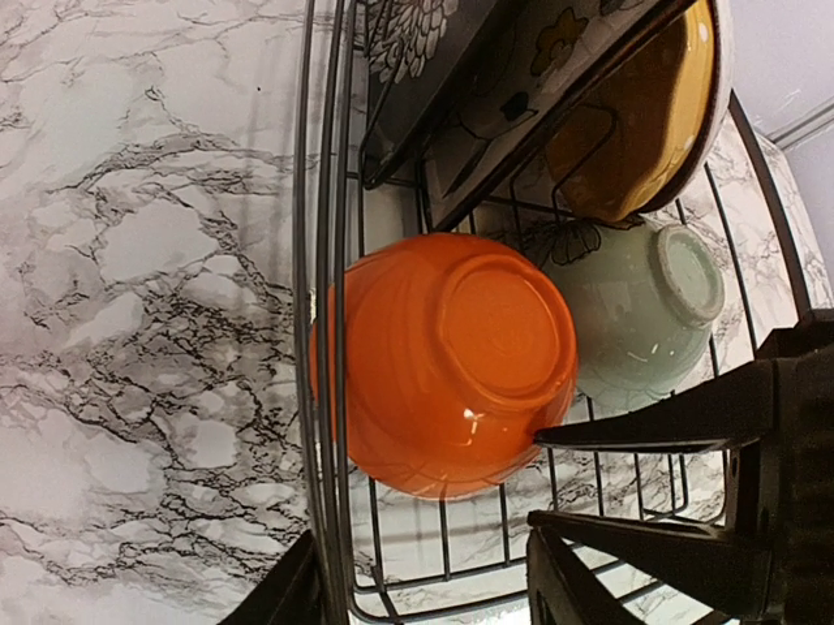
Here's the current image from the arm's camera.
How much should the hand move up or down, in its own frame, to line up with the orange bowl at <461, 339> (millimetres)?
Go 23 millimetres up.

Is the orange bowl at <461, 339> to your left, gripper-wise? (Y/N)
N

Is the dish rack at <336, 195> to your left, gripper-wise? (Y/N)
Y

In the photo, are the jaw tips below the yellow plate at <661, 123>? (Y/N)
Y.

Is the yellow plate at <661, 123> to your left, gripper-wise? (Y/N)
N

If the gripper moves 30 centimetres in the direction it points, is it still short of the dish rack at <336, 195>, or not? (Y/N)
N

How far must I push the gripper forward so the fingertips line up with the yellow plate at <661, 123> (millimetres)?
Roughly 95 millimetres.

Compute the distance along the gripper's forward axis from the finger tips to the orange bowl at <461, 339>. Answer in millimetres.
Around 65 millimetres forward.

